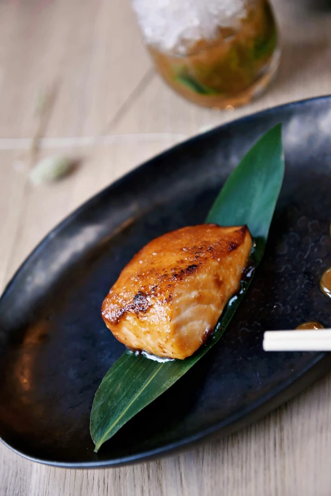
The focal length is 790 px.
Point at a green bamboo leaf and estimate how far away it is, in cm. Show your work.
Location: (225, 210)
Opposite edges: (98, 449), (281, 129)
Size in pixels = sqrt((281 - 98)**2 + (449 - 129)**2) = 369 px
Real size ~ 19.3 cm
Depth = focal length * real size / size in pixels = 790 * 19.3 / 369 = 41.3 cm
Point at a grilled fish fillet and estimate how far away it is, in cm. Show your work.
Location: (177, 288)
Opposite edges: (119, 340), (246, 226)
Size in pixels = sqrt((246 - 119)**2 + (340 - 226)**2) = 171 px
Real size ~ 8.6 cm
Depth = focal length * real size / size in pixels = 790 * 8.6 / 171 = 39.7 cm
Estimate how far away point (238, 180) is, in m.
0.447
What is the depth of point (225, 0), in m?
0.471
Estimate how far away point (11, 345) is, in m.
0.440
